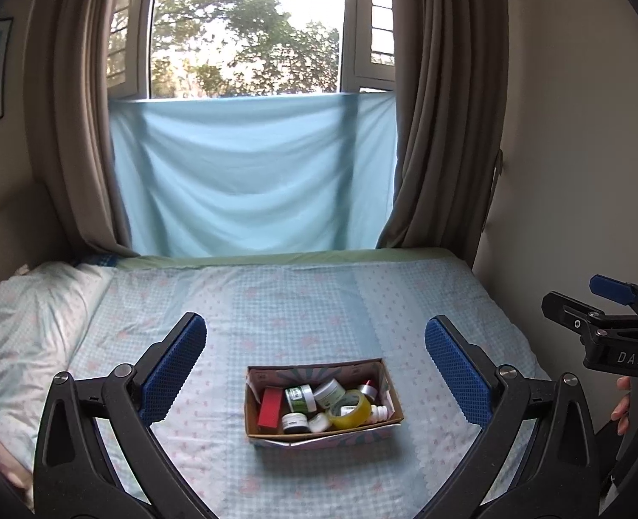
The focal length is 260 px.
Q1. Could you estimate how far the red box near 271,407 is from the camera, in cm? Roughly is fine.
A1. Roughly 51 centimetres.

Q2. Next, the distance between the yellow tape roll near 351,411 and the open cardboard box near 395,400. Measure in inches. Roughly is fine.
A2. That's roughly 4 inches.

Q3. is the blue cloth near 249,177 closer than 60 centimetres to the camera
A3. no

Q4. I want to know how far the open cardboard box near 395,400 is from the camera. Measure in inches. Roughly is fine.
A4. Looks like 19 inches.

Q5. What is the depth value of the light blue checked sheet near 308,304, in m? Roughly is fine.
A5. Roughly 0.84 metres from the viewpoint.

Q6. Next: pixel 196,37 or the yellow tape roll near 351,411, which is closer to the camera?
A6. Looks like the yellow tape roll near 351,411.

